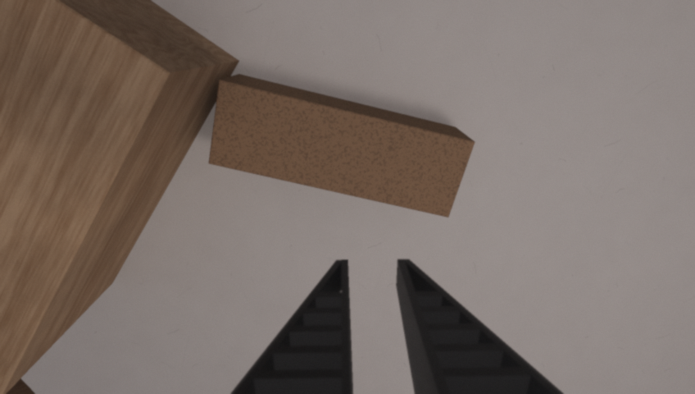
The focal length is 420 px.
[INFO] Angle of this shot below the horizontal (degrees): 70
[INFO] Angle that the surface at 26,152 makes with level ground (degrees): 0
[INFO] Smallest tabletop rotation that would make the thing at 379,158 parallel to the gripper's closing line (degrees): 14
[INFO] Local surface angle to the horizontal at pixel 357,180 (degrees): 0
